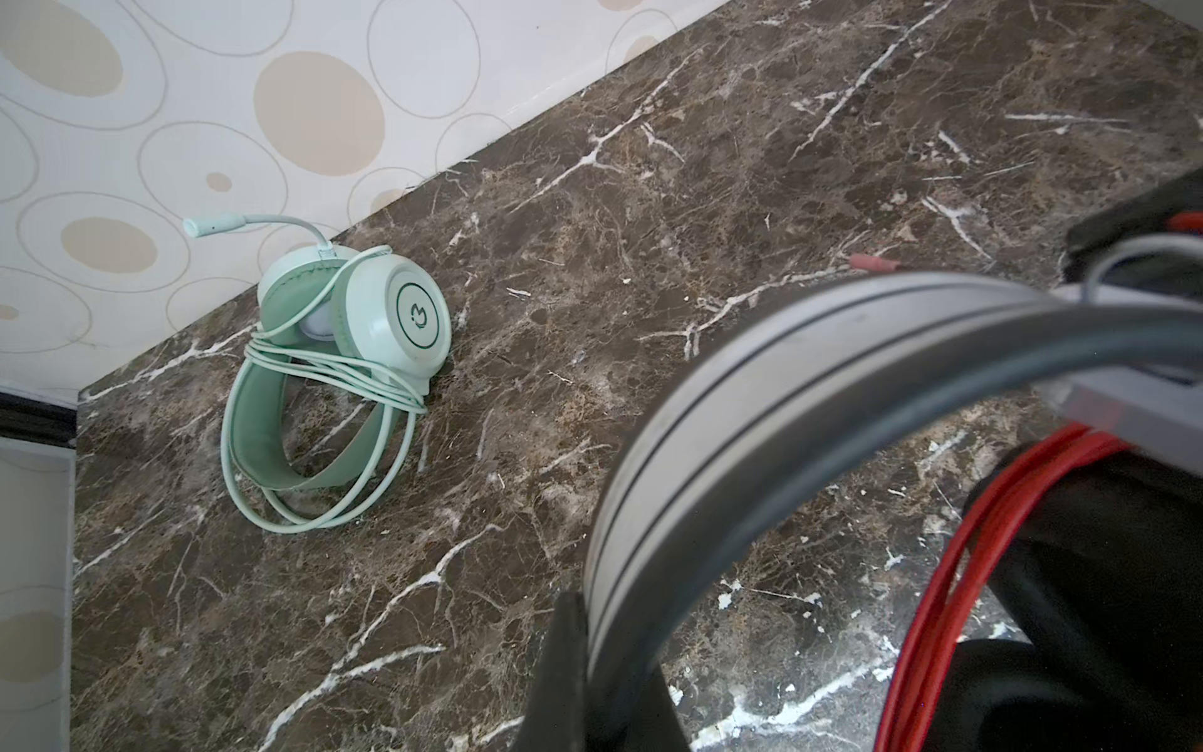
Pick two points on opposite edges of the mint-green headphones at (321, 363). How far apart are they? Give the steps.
Physical span: about 17.9 cm
Edges: (236, 377), (449, 343)
Span in the image = sqrt((449 - 236)^2 + (377 - 343)^2) = 216 px
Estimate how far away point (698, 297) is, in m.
0.37
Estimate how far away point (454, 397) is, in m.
0.38
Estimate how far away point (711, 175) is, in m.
0.41
